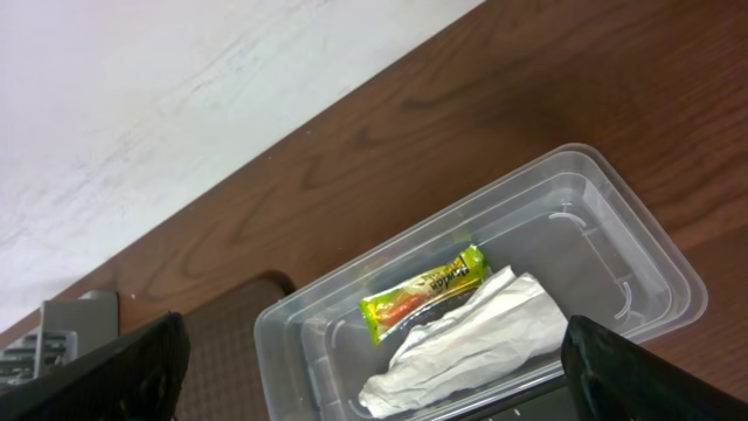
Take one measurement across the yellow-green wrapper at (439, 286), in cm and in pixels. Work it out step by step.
True span: about 12.9 cm
Edges: (368, 323), (487, 263)
Apparent span = sqrt((487 - 368)^2 + (323 - 263)^2) = 133 px
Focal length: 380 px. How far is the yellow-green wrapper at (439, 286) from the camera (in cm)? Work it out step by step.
Depth = focal length * true span / apparent span = 380 * 12.9 / 133 = 36.9 cm
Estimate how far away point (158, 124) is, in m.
0.47
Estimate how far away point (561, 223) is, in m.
0.34
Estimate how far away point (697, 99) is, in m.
0.33
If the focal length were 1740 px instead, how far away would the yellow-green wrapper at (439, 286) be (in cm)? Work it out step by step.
Depth = focal length * true span / apparent span = 1740 * 12.9 / 133 = 168.8 cm
